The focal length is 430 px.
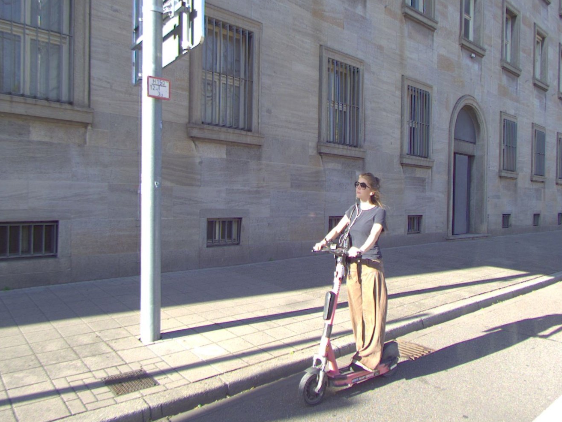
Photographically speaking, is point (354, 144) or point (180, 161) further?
point (354, 144)

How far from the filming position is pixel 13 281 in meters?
5.84

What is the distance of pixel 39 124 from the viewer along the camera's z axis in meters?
6.00

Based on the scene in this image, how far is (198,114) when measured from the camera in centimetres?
766

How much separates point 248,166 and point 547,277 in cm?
621

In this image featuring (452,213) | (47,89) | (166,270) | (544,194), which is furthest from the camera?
(544,194)

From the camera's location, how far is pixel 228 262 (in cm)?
821

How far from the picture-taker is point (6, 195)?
227 inches

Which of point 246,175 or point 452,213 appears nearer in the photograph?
point 246,175

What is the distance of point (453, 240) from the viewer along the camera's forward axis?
13500 mm

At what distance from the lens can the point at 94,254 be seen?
659 cm

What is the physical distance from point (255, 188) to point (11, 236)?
429 cm

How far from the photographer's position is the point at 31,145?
5.97 meters

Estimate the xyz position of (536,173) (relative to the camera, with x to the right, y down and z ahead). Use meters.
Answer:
(11.02, -1.59, 18.54)

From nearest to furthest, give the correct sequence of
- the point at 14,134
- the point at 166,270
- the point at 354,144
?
the point at 14,134 < the point at 166,270 < the point at 354,144

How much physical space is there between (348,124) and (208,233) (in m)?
4.89

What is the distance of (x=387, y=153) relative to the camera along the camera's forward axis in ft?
38.0

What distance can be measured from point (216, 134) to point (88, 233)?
9.14 feet

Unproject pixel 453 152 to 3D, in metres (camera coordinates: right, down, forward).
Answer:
(5.56, -1.82, 13.77)

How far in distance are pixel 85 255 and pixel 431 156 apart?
33.2 ft

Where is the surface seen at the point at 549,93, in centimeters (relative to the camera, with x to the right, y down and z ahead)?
(1235, -520, 1963)

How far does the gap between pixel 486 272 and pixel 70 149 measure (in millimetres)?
7769

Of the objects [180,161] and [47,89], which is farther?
[180,161]
